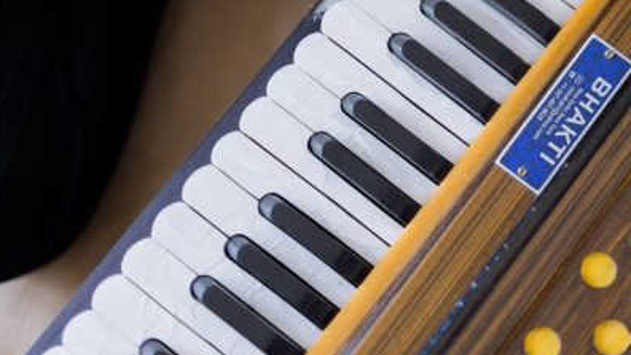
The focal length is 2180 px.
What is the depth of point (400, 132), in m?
1.019
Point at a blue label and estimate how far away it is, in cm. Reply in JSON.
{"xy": [564, 113], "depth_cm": 100.0}
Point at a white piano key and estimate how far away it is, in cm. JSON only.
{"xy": [260, 230], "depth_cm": 101.2}
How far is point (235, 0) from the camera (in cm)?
141.1
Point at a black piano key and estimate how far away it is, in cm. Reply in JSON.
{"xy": [279, 280], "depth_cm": 99.4}
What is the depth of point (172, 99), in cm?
138.8
